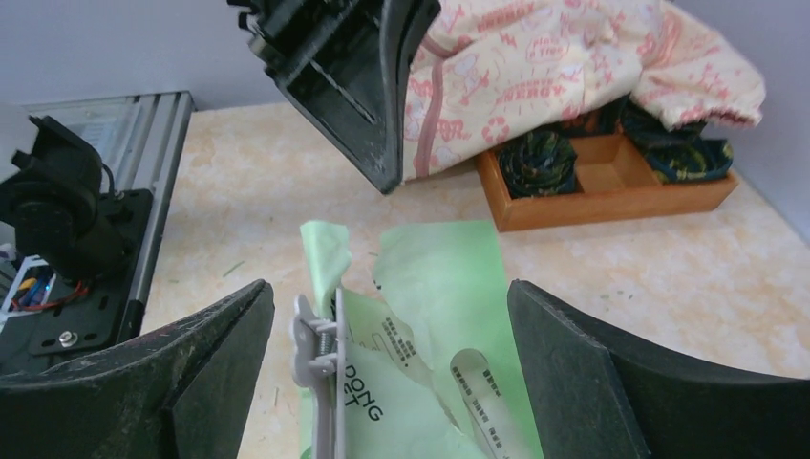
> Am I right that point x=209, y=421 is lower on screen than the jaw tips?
Yes.
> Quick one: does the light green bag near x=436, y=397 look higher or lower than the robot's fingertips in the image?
The light green bag near x=436, y=397 is lower in the image.
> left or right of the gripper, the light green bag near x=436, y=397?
I'd say right.
